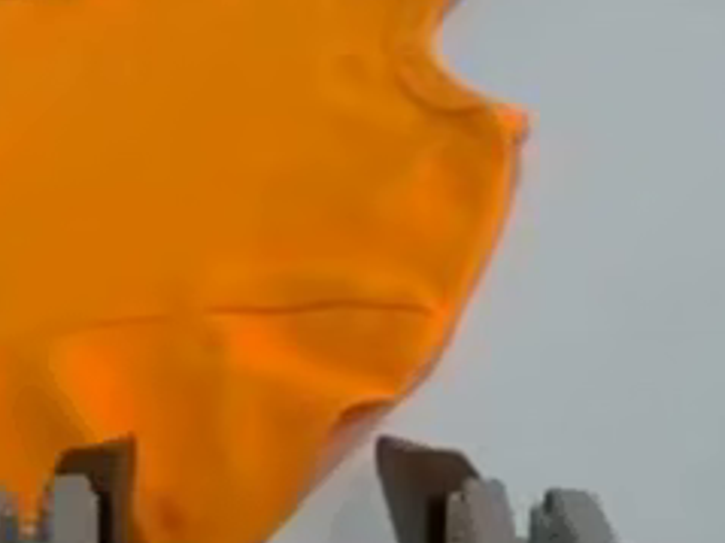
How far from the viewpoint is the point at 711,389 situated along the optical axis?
248 millimetres

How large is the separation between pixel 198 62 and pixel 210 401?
0.783 feet

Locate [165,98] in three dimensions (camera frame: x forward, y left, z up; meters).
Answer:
(0.422, 0.086, 0.075)

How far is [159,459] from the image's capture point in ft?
0.800

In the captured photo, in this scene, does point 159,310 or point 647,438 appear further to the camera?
point 159,310

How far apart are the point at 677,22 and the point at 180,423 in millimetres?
278

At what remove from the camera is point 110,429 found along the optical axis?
10.01 inches

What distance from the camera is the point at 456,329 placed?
275mm

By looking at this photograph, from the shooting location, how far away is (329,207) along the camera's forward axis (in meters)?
0.332

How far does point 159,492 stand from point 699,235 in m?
0.169

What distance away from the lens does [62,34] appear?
0.500 m

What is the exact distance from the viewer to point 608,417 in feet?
0.799

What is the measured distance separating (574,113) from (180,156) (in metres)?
0.146

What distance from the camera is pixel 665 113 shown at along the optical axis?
0.359 m

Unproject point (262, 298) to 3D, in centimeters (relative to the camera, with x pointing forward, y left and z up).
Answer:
(29.3, 3.0, -0.8)

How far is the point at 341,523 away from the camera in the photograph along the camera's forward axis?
22.5cm

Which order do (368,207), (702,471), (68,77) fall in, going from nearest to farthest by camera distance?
(702,471) → (368,207) → (68,77)

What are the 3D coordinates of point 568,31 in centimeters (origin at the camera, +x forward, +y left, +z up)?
(42.5, -8.4, 10.0)

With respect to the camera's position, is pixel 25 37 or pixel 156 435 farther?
pixel 25 37

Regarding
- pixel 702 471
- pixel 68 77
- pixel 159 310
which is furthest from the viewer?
pixel 68 77

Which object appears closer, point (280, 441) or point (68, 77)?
point (280, 441)

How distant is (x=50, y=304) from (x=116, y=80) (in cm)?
17.2

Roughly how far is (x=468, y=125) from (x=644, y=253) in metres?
0.094
